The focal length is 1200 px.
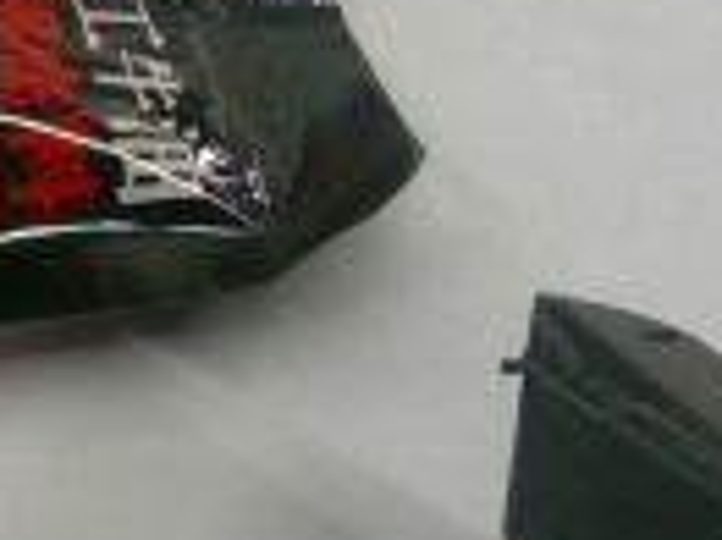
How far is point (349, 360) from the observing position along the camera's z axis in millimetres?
139

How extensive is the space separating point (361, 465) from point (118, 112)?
4.7cm

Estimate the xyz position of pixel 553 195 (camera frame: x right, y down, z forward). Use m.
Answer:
(0.022, -0.009, 0.152)

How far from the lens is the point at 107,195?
12.7 centimetres

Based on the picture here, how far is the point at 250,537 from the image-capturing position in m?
0.129

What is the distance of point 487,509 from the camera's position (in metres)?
0.135

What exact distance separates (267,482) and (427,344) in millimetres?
25

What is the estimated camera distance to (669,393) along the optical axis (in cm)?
8.4

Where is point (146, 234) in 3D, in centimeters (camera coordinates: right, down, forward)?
(-2.3, -0.4, 12.7)

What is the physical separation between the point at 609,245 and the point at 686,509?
2.95 inches

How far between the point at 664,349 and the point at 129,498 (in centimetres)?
6.1

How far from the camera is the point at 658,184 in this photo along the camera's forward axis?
155 mm

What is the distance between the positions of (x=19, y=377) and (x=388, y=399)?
4.1 centimetres

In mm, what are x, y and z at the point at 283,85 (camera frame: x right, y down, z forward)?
(-9, -21, 139)

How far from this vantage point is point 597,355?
9.2 cm

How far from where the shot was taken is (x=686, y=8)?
167 mm

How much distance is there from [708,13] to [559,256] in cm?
4.1

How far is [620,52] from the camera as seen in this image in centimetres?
16.3
